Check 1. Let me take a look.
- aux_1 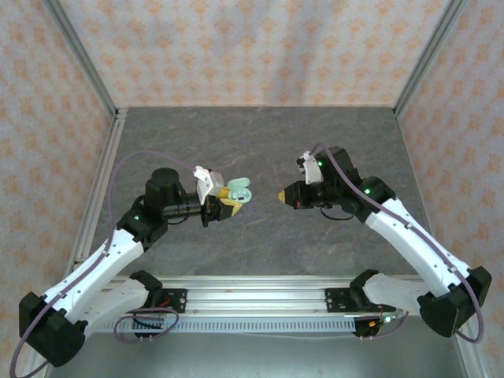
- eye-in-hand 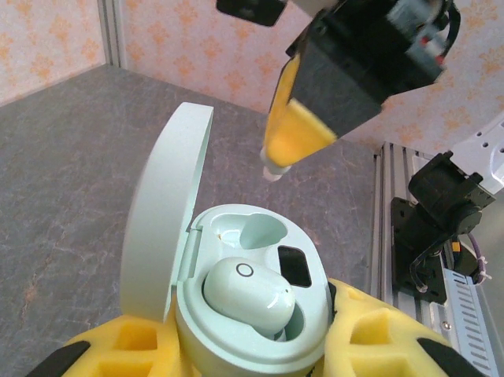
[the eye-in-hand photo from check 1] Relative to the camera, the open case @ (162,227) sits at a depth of 7.0 cm.
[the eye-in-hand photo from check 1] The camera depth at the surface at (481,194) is 36.4 cm.
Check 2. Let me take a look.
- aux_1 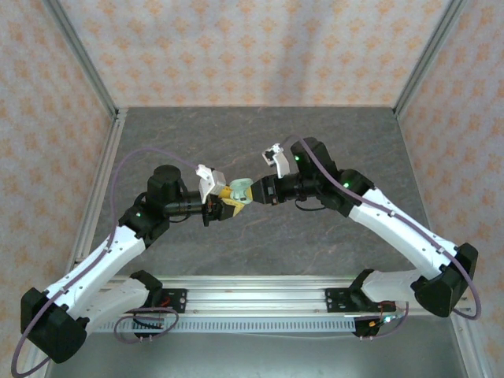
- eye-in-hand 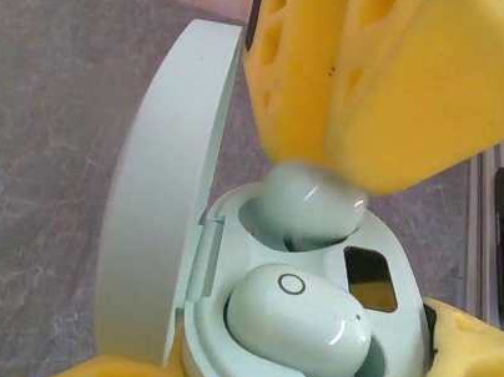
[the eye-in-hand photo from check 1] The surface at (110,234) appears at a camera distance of 40.6 cm.
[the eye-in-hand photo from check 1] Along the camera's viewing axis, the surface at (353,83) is 17.1 cm out.
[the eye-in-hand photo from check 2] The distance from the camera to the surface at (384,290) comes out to 8.4 cm.
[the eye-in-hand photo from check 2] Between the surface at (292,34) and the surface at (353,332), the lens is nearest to the surface at (353,332).
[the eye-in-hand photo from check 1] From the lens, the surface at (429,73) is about 15.6 cm away.
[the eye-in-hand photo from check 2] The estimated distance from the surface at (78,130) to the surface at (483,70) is 49.2 cm.
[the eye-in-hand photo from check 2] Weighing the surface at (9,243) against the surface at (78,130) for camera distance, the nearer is the surface at (9,243).
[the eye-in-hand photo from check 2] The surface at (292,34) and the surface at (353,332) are 6.3 cm apart.
